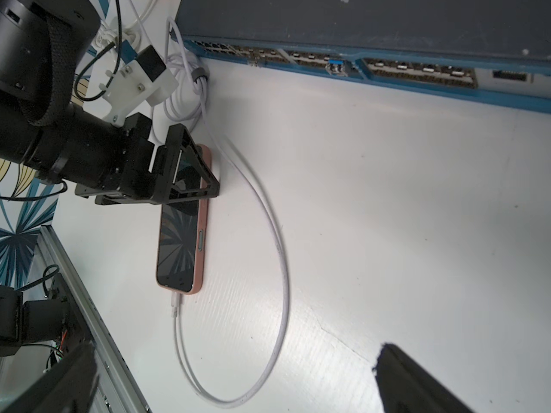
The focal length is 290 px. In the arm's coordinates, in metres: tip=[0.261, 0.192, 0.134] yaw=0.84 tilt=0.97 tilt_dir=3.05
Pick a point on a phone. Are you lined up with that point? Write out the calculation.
Phone: pixel (179, 248)
Spot straight below the gripper: (365, 319)
Offset right in the picture ~ -0.187 m
Offset up in the picture ~ 0.051 m
Picture right, in the arm's axes = (cos(yaw), sin(yaw)) = (cos(0.84), sin(0.84)) = (0.667, 0.745)
Picture up, in the arm's axes = (-sin(yaw), cos(yaw)) = (-0.745, 0.667)
Move = offset right * picture right + offset up * picture up = -0.187 * (0.667, 0.745) + 0.051 * (-0.745, 0.667) = (-0.163, -0.105) m
Target = tip + move = (0.261, 0.192) + (-0.163, -0.105) = (0.098, 0.087) m
Length of the move = sqrt((-0.163)**2 + (-0.105)**2) = 0.194 m
Lined up (within 0.02 m)? 0.194 >= 0.02, so no
